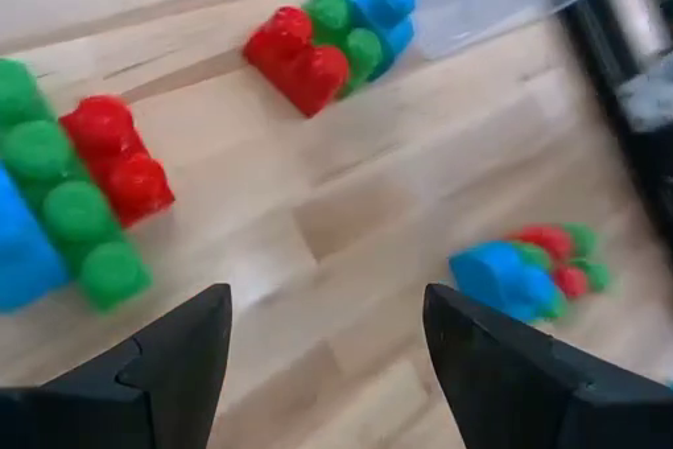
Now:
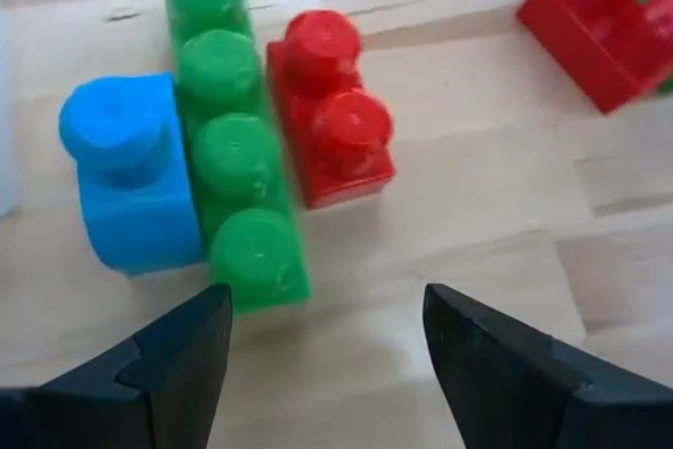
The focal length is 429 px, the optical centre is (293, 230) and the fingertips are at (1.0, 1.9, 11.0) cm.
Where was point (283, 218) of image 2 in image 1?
[121, 244]
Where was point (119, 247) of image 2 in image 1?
[7, 292]
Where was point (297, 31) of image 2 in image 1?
[84, 114]
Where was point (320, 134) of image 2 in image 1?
[119, 190]
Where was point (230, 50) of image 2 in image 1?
[43, 137]
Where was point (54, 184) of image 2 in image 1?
out of view
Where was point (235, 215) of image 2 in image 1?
[90, 254]
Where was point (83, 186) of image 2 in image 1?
out of view
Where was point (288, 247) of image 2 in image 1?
[132, 264]
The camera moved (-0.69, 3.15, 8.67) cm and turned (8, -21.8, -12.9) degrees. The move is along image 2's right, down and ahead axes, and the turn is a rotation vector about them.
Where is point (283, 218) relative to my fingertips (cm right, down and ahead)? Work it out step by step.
In image 1: (121, 244)
Lens distortion: small
Corrected for the turn = (121, 244) rotated by (-8, 21.8, 12.9) degrees = (285, 283)
Shift in y = 283 - 218 = 65 px
Pixels from centre = 283 - 230 = 53 px
Depth = (focal length · move down - pixels from centre · move ahead) / shift = (429 · 3.15 - 53 · 8.67) / 65 = (1351.35 - 459.51) / 65 = 891.84 / 65 = 13.7 cm
Right of the camera = (x - centre x) · depth / focal length = (283 - 293) · 13.7 / 429 = -0.3 cm
Down from the camera = (y - centre y) · depth / focal length = (218 - 230) · 13.7 / 429 = -0.4 cm
Offset = (right, down, depth) - fingertips = (-0.3, -0.4, 13.7) - (1.0, 1.9, 11.0) = (-1.3, -2.3, 2.7) cm
Would closing now pinch that exact spot? no
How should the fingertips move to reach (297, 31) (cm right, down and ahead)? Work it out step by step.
In image 1: (84, 114)
Lens distortion: small
Corrected for the turn = (84, 114) rotated by (-8, 21.8, 12.9) degrees = (284, 163)
Shift in y = 163 - 31 = 132 px
Pixels from centre = 163 - 230 = -67 px
Depth = (focal length · move down - pixels from centre · move ahead) / shift = (429 · 3.15 - (-67) · 8.67) / 132 = (1351.35 - (-580.89)) / 132 = 1932.24 / 132 = 14.6 cm
Right of the camera = (x - centre x) · depth / focal length = (297 - 293) · 14.6 / 429 = 0.1 cm
Down from the camera = (y - centre y) · depth / focal length = (31 - 230) · 14.6 / 429 = -6.8 cm
Offset = (right, down, depth) - fingertips = (0.1, -6.8, 14.6) - (1.0, 1.9, 11.0) = (-0.9, -8.7, 3.6) cm
Would closing now pinch that exact spot? no
